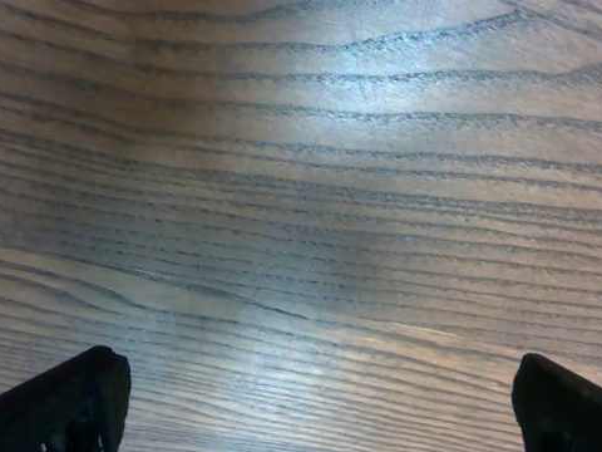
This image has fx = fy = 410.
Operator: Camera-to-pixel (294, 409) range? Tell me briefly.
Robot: I'd say 17.8 cm.
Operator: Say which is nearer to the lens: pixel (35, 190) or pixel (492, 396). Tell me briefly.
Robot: Pixel (35, 190) is nearer the lens.
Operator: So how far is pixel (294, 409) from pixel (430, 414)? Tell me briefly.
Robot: Just about 6.5 cm.
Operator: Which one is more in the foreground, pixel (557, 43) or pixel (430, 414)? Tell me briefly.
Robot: The closer one is pixel (557, 43).
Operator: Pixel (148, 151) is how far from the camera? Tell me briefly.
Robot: Somewhere near 13.3 cm.
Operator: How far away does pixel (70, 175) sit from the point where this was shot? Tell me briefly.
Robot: About 13.4 cm.
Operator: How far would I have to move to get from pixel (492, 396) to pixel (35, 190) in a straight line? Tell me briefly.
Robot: approx 20.4 cm
